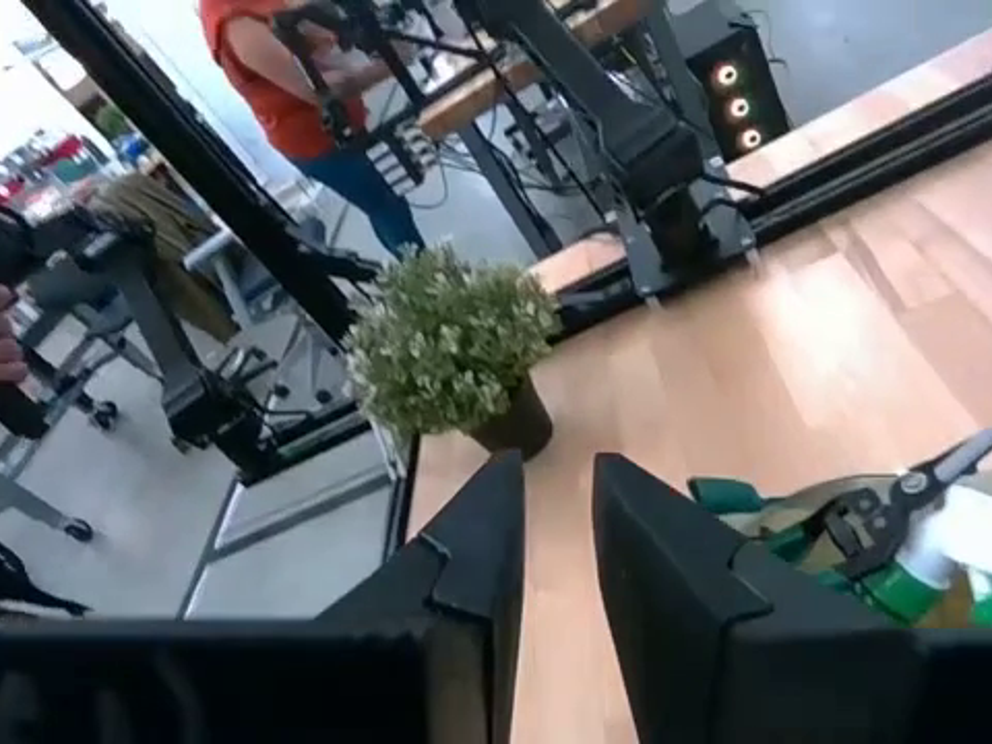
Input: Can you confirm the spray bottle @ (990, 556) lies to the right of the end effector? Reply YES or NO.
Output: YES
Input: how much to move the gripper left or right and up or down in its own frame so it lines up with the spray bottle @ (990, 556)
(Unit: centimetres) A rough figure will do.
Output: 17 centimeters to the right, 9 centimeters down
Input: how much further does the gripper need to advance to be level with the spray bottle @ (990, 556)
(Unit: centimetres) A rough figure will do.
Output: approx. 11 centimeters
